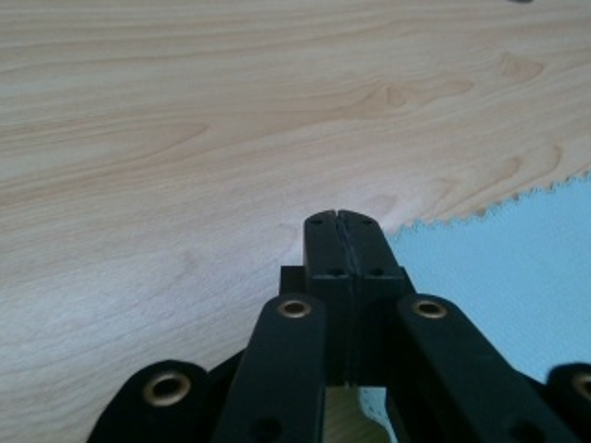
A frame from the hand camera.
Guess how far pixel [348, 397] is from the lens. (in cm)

Depth: 12.4 cm.

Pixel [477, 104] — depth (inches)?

9.2 in from the camera.

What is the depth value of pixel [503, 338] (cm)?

Approximately 15.9 cm.

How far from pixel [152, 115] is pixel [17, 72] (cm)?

The distance is about 6.3 cm.

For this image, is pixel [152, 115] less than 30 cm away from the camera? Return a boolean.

True

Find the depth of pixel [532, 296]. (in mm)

Looks like 172 mm.

